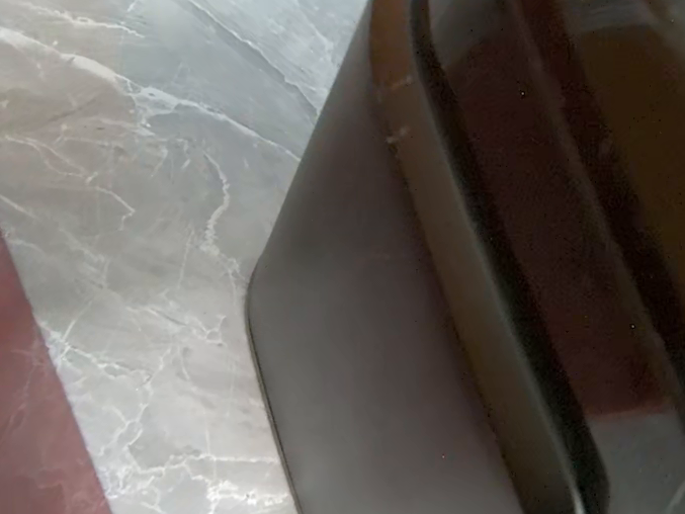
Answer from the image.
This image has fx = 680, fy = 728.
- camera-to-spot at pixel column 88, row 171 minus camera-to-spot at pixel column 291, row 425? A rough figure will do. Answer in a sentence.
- The spot at pixel column 88, row 171 sits 5 centimetres further back.
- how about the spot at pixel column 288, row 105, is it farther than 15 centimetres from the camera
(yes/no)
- Yes
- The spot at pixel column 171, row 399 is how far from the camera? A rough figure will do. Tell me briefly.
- Roughly 27 centimetres from the viewpoint.
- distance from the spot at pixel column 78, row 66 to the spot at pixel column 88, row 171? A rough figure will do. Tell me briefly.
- Roughly 5 centimetres in a straight line.
